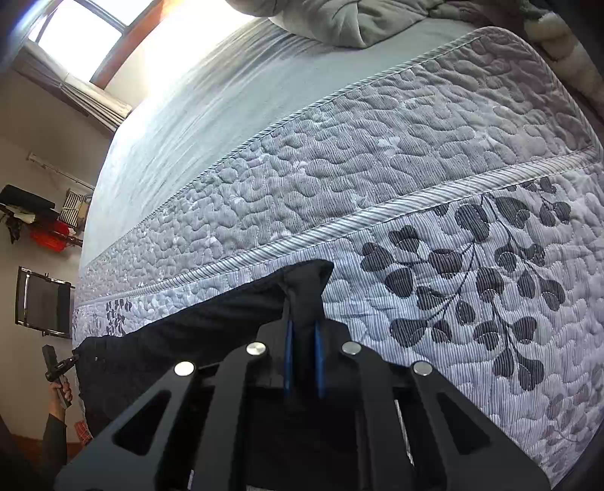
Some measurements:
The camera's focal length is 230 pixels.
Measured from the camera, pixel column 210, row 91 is eighteen inches away.
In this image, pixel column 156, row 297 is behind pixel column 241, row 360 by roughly nine inches.
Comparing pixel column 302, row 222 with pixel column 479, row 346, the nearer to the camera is pixel column 479, row 346.
